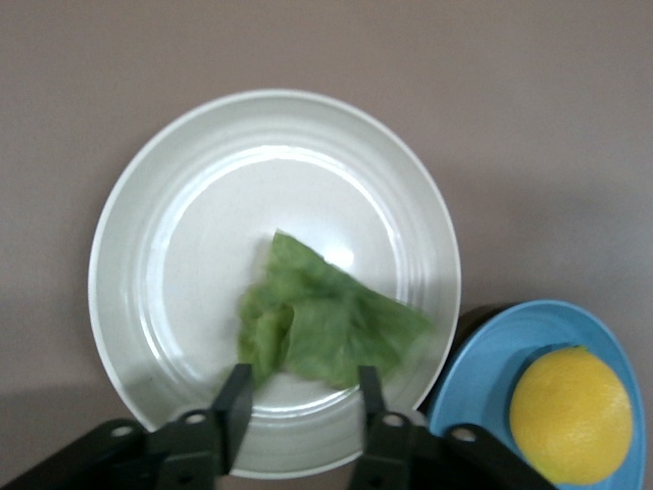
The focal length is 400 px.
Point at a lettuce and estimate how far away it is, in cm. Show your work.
Position in the image: (327, 322)
Edge pixels: (244, 294), (389, 378)
Size in the image = √((389 - 244)² + (378 - 294)²) = 168 px
Physical size ≈ 9.3 cm
Distance from the camera = focal length · physical size / size in the image = 400 · 9.3 / 168 = 22.1 cm
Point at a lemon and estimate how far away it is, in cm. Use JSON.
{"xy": [571, 413], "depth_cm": 23.6}
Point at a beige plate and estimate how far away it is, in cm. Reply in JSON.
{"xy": [205, 204], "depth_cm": 20.6}
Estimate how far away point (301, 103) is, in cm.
21.6
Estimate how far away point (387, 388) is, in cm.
22.6
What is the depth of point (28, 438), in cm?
17.6
